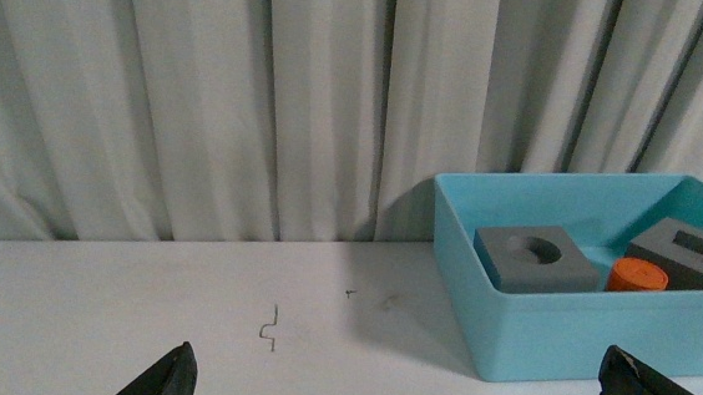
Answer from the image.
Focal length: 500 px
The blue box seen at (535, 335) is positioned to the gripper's right.
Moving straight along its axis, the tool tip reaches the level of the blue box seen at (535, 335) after 24 cm.
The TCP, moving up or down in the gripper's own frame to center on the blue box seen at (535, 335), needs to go 20 cm down.
